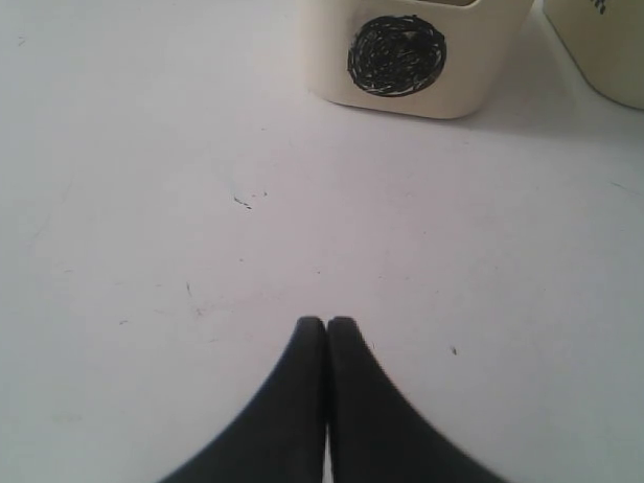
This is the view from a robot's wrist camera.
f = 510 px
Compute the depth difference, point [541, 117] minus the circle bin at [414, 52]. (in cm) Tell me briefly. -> by 6.0 cm
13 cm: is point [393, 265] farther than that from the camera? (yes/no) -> yes
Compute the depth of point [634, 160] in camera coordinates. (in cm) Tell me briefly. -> Point [634, 160] sits about 30.4 cm away.
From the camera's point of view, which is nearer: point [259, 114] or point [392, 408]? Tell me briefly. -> Point [392, 408] is closer to the camera.
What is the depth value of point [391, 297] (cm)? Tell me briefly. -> Depth: 23.6 cm.
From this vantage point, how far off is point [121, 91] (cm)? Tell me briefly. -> Around 31.6 cm.
